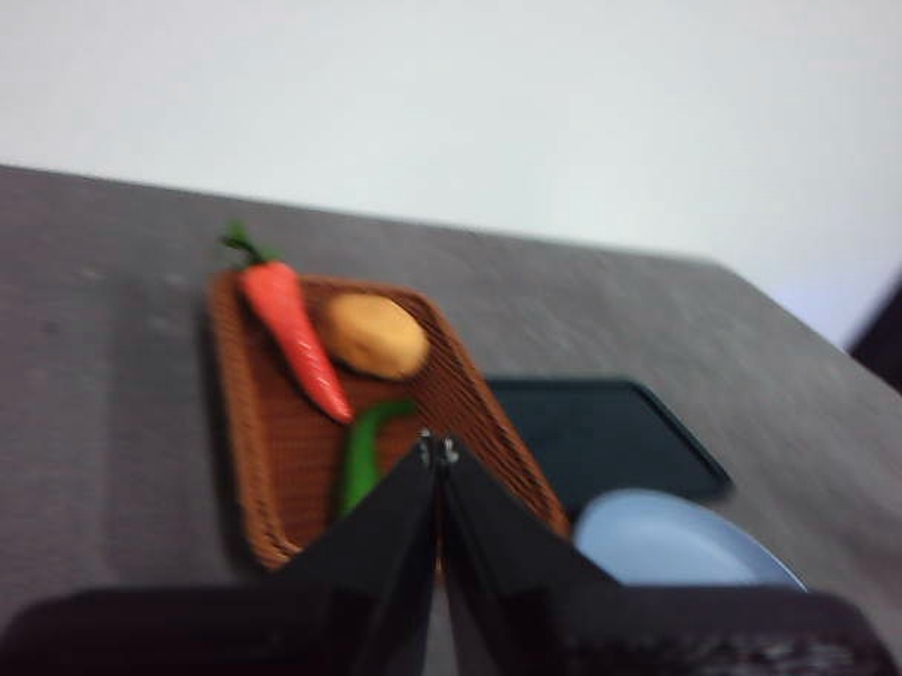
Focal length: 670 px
Question: how far ahead of the gripper tips is the plate at pixel (646,535) along its axis
No need to be exact. Write numbers in words.
Answer: Thirty-two centimetres.

Question: Which is closer to the gripper's jaws: the pepper at pixel (359,472), or the wicker basket at pixel (287,445)?
Answer: The pepper.

Question: to point at the plate at pixel (646,535) how must the gripper move in left right and up down
No need to be exact. Write numbers in words.
Answer: Sixteen centimetres right, then twenty-seven centimetres down.

Question: Distance, please: fingertips to the carrot at pixel (270,286). No need to be exact. Write numbers in words.
Answer: Forty centimetres.

